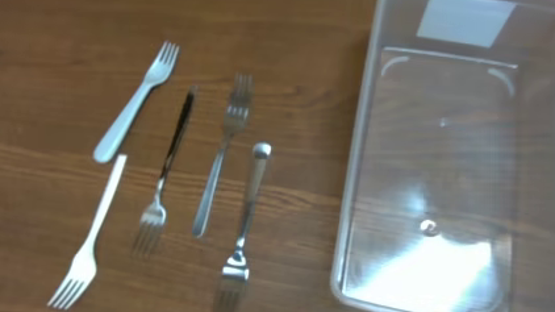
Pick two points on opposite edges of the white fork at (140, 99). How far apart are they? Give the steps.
Real size ~ 16.5 cm
Edges: (99, 162), (176, 45)
Apparent size = sqrt((176 - 99)**2 + (162 - 45)**2) = 140 px
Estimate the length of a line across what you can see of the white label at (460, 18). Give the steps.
Real size ~ 8.0 cm
Edges: (424, 13), (502, 25)
Apparent size = sqrt((502 - 424)**2 + (25 - 13)**2) = 79 px
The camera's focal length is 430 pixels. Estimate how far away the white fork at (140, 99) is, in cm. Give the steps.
Depth = focal length * real size / apparent size = 430 * 16.5 / 140 = 50.7 cm
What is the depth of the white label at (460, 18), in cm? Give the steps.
Depth = focal length * real size / apparent size = 430 * 8.0 / 79 = 43.5 cm
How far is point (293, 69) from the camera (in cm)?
49.0
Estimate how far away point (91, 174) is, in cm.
45.7
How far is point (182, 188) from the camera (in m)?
0.449
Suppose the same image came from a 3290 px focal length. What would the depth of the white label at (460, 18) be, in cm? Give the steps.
Depth = focal length * real size / apparent size = 3290 * 8.0 / 79 = 333.2 cm
